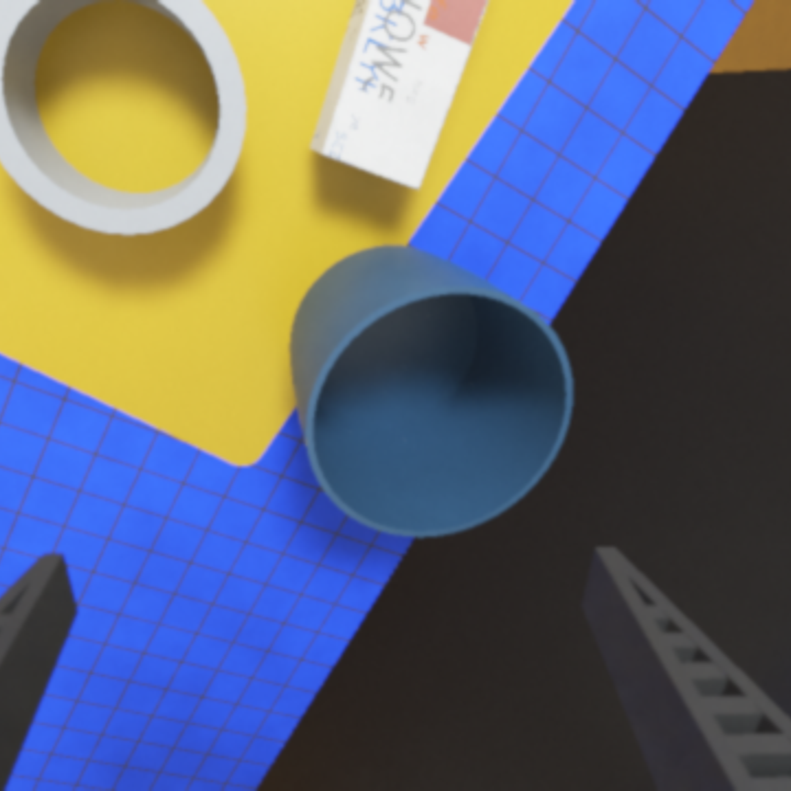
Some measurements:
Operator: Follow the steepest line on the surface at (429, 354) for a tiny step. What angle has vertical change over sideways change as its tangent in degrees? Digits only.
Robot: 0
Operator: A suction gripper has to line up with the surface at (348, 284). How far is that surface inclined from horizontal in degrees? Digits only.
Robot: 88
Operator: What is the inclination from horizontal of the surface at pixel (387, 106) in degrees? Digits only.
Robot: 0
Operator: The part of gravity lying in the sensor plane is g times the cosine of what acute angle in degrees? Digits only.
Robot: 62
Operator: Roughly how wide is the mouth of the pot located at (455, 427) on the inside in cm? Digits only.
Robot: 10.7
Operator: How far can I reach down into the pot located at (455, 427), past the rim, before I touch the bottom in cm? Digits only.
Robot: 9.3
